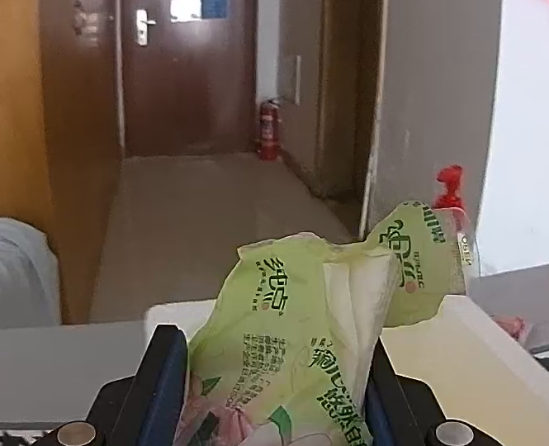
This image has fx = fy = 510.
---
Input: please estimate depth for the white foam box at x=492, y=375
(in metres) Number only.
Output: 0.22
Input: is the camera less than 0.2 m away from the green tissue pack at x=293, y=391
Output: yes
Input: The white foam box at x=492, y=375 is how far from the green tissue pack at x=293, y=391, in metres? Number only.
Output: 0.17
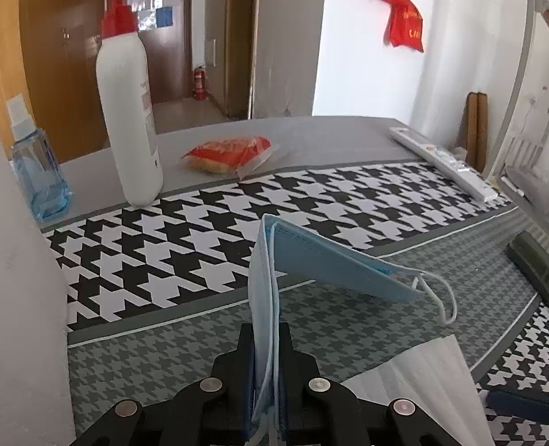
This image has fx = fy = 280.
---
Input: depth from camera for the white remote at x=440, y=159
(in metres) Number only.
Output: 0.32
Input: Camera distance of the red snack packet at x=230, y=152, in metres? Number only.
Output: 0.26
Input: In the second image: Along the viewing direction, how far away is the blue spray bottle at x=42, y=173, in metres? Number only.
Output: 0.19
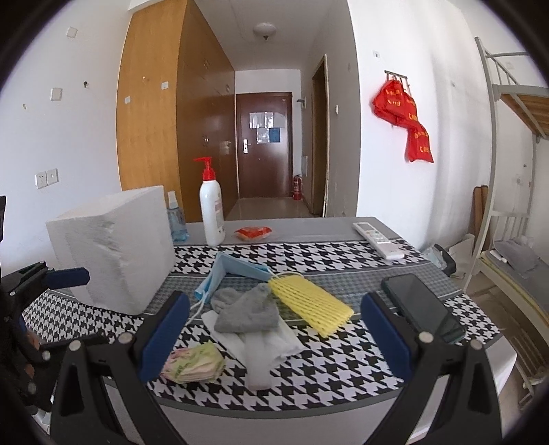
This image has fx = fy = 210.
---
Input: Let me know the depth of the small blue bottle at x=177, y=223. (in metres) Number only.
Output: 0.48
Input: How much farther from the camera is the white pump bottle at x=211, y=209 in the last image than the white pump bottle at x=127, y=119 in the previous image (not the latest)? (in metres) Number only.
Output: 0.26
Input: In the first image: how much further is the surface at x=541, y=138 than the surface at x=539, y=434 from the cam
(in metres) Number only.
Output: 1.28
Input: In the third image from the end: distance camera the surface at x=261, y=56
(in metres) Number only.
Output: 3.74
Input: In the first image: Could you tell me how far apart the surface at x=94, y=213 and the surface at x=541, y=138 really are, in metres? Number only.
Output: 1.80
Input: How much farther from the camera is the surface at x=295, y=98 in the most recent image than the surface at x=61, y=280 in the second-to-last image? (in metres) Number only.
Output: 3.14
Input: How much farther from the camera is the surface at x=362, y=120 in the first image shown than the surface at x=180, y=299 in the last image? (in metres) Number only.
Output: 2.43
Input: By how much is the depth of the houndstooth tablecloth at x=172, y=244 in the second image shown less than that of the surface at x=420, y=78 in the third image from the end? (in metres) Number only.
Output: 1.59
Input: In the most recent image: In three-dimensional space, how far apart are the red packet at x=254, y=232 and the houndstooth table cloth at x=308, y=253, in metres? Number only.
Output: 0.13
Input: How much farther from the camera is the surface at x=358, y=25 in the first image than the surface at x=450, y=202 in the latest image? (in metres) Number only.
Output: 1.29
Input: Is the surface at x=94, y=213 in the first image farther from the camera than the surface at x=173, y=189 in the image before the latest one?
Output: yes
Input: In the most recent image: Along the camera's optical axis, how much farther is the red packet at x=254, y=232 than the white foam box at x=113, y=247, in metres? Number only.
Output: 0.27
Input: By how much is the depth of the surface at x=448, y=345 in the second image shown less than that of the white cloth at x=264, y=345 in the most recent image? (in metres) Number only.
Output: 0.08
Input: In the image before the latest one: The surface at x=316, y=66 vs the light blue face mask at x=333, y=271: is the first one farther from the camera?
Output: yes
